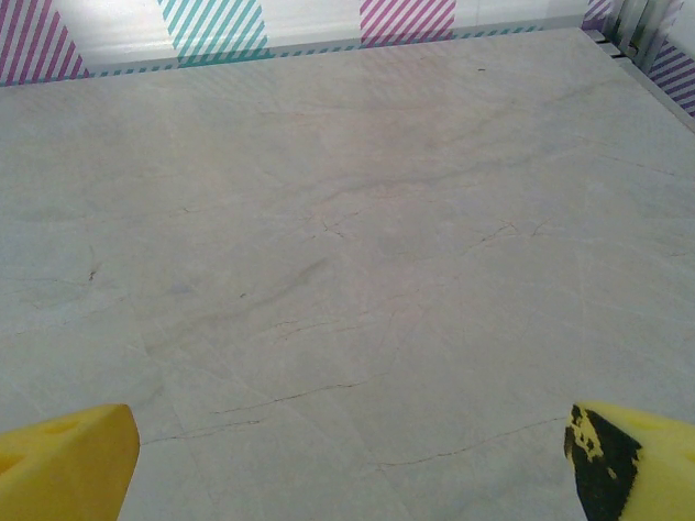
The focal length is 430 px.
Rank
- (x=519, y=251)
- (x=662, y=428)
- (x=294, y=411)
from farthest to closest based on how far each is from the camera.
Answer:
1. (x=519, y=251)
2. (x=294, y=411)
3. (x=662, y=428)

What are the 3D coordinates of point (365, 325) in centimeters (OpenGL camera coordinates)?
(0.8, -3.0, -19.7)

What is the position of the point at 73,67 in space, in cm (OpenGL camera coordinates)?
(-26.0, 18.3, -40.4)

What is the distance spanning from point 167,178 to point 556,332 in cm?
24.2

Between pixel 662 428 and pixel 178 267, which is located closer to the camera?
pixel 662 428

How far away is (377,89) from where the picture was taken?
1.107 feet

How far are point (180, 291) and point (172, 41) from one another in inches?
11.54

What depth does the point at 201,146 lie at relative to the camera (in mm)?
300

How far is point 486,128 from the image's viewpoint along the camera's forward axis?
0.966 feet

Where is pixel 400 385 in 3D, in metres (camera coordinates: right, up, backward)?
(0.022, -0.051, -0.178)

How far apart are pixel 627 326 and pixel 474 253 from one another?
0.244 feet

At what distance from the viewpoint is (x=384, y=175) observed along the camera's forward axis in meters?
0.267

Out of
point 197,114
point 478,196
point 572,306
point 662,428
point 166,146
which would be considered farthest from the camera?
point 197,114

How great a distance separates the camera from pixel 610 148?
272 mm

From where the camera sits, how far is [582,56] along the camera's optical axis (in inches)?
13.95

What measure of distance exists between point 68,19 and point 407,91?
0.305m

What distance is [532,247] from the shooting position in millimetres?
222

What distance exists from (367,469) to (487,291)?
0.099 m

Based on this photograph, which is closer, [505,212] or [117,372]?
[117,372]

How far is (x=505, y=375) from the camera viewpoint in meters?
0.178

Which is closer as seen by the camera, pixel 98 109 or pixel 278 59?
pixel 98 109

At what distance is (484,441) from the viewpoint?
0.161 meters

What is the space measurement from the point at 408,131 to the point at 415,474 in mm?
219
